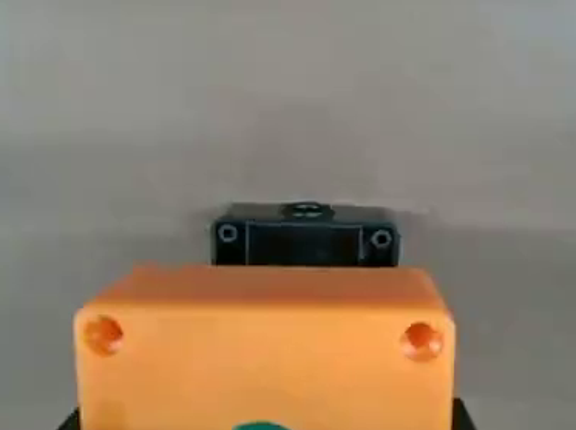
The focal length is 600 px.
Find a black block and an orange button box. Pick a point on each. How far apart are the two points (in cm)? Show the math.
Black block: pixel (304, 236), depth ≈ 22.0 cm
Orange button box: pixel (263, 419), depth ≈ 12.0 cm
Offset in the image plane ≈ 3.5 cm
Depth offset = 22.0 − 12.0 = 10.0 cm
Distance = √(offset in the image plane² + depth offset²) = √(3.5² + 10.0²) = 10.6 cm
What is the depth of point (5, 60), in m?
0.24
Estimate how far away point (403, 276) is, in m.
0.15
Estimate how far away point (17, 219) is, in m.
0.26
